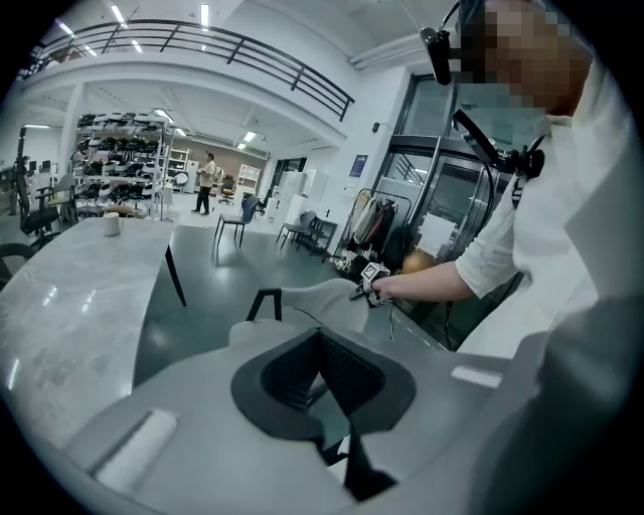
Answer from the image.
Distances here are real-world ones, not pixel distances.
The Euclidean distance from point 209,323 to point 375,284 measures 50.2 inches.
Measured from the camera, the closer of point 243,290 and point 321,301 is point 321,301.
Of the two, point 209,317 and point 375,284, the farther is point 209,317.
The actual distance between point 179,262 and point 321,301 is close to 71.1 inches.
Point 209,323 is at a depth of 39.8 inches.
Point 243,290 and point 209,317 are 19.6 inches apart.
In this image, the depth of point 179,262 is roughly 55.9 inches.
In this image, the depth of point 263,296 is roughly 27.7 inches.
